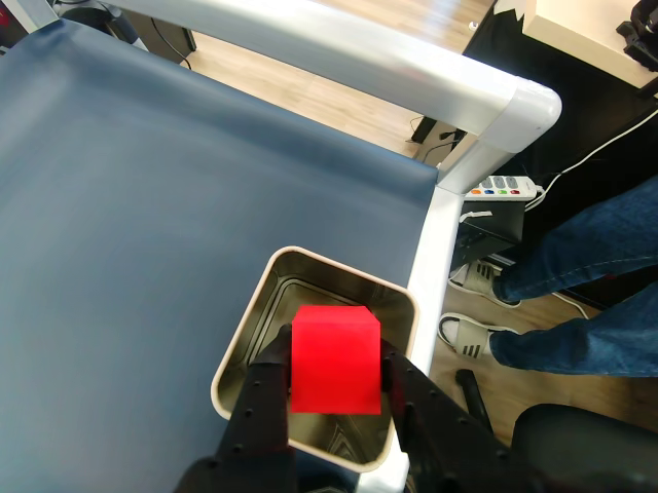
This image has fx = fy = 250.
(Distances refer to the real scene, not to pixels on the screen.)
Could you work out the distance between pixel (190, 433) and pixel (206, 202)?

17.0 centimetres

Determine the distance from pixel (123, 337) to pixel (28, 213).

12.6 centimetres

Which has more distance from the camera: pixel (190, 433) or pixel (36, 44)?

pixel (36, 44)

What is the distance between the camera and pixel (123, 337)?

18.4 centimetres

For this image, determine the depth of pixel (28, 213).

19.4 centimetres

